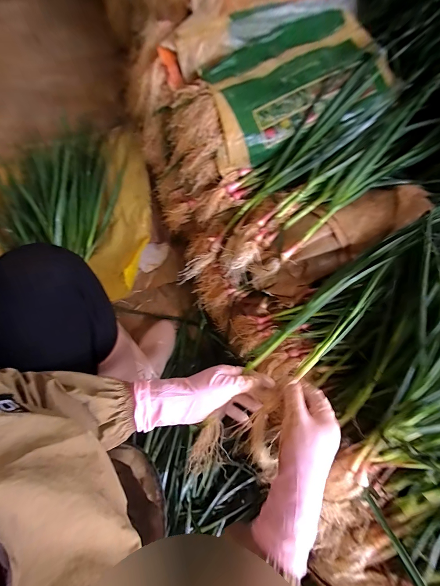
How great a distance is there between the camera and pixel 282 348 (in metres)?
0.54

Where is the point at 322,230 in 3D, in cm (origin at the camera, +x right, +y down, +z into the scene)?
(20.5, -12.5, 54.3)

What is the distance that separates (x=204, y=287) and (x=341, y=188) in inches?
14.36

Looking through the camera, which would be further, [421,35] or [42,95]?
[42,95]

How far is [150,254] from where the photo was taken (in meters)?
0.78

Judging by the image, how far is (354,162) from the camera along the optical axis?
1.845 ft

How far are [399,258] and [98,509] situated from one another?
1.817ft

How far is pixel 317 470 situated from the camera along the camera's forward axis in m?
0.32

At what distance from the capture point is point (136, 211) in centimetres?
77.8

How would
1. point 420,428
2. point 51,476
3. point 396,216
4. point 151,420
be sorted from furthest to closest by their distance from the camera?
point 396,216 > point 420,428 > point 151,420 > point 51,476

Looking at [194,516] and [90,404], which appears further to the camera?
[194,516]

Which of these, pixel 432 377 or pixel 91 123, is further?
pixel 91 123

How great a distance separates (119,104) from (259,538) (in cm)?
134.1

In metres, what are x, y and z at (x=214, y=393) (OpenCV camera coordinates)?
(-0.007, 0.133, 0.358)

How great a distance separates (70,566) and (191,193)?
0.63 meters

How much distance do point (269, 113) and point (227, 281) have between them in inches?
14.28

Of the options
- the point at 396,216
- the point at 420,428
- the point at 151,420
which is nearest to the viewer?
the point at 151,420

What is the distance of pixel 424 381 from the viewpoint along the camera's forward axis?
41.1 cm

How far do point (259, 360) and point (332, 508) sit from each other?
0.26 m

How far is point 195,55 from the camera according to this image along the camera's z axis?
0.60m

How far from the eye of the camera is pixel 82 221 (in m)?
0.82

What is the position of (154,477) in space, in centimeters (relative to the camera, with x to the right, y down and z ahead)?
(-11.1, 31.1, 45.9)

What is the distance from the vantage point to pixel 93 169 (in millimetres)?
814
